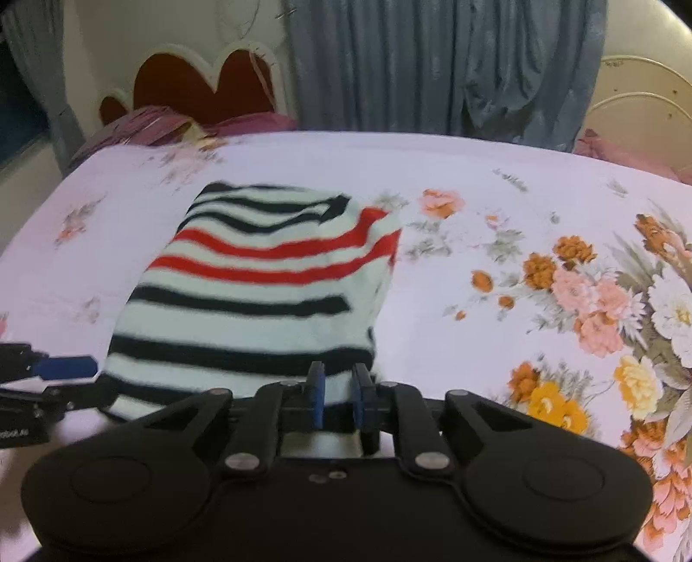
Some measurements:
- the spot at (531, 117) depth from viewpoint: 112.7 cm
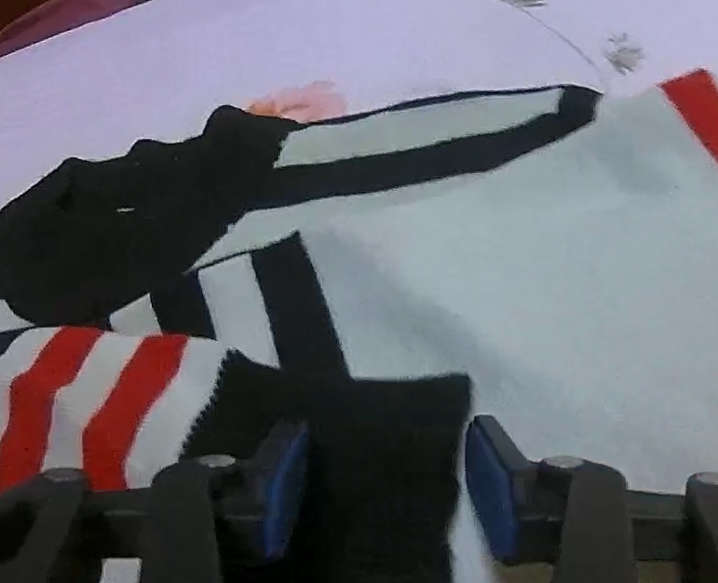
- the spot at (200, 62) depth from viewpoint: 37.2 cm
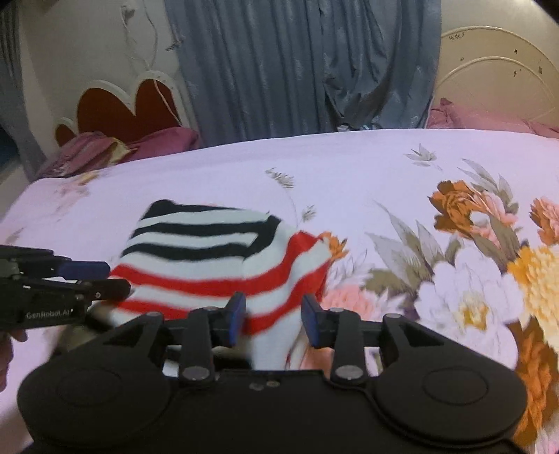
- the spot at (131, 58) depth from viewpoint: 123.2 cm
